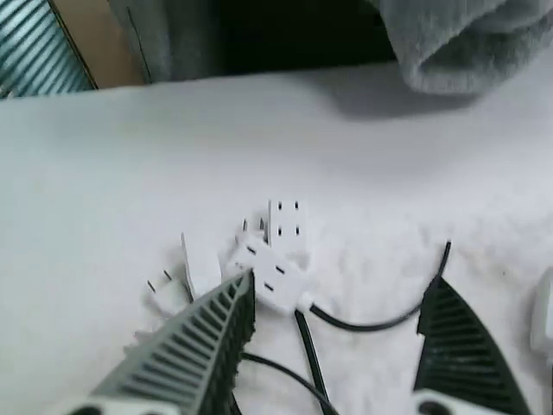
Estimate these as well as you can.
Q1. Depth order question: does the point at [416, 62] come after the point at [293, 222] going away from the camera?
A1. Yes

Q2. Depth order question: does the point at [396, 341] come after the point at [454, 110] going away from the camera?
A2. No

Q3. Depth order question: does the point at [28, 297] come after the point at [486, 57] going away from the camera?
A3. No

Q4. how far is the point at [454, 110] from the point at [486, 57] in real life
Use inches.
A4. About 1.8 inches

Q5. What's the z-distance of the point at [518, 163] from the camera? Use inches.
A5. About 11.3 inches

